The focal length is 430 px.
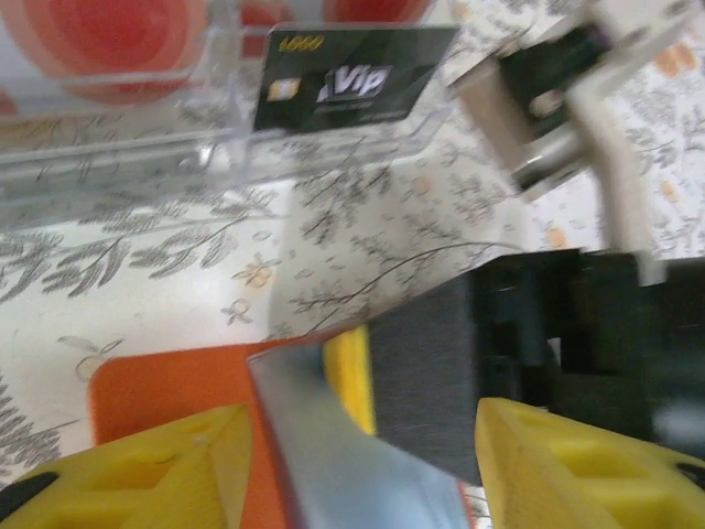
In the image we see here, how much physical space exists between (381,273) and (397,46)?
0.10m

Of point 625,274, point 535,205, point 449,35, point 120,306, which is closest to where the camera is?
point 625,274

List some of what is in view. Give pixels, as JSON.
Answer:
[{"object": "clear tray", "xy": [143, 165]}]

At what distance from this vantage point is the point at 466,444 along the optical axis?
11.6cm

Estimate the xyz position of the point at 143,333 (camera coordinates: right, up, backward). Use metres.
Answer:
(-0.074, -0.024, -0.149)

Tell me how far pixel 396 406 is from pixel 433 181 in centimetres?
13.1

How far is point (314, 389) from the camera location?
168 mm

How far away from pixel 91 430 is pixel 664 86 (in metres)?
0.46

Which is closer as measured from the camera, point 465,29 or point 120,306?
point 120,306

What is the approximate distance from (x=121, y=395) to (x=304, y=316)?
2.74 inches

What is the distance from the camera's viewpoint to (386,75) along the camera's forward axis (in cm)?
18.4

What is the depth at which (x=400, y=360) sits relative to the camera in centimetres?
12.7

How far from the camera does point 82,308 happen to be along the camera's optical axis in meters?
0.14

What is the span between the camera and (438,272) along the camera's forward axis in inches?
8.24

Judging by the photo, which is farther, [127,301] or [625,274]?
[127,301]

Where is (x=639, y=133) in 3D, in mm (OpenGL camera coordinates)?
(215, 99, -322)

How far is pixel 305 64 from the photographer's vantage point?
15.8cm

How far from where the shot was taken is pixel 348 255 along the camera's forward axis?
19.1 cm
